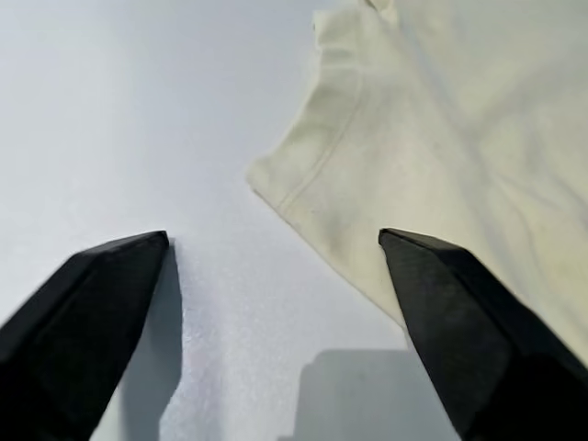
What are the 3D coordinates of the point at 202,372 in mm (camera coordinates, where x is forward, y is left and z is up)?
(86, 28, -43)

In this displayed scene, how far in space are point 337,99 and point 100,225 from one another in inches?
4.43

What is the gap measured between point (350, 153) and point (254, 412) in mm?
103

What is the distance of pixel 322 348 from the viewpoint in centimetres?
9.2

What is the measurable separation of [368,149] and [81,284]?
0.369 ft

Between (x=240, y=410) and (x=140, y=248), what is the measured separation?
0.06 m

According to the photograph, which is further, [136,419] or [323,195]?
[323,195]

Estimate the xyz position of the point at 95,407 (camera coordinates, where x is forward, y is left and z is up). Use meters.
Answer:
(0.063, 0.045, -0.040)

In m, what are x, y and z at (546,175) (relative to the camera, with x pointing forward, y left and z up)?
(0.125, -0.115, 0.026)

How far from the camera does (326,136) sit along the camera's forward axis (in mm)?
123

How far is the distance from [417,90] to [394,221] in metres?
0.08

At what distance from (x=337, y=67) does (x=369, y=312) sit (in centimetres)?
12.1

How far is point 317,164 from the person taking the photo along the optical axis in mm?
116

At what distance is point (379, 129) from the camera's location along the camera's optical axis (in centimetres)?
12.8

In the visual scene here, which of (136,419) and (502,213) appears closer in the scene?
(136,419)

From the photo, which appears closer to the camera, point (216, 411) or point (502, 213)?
point (216, 411)

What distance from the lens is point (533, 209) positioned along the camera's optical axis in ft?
0.39

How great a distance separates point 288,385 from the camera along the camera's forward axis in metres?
0.09

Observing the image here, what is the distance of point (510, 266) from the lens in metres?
0.11

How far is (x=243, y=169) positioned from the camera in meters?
0.12

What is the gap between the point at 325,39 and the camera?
15.7cm
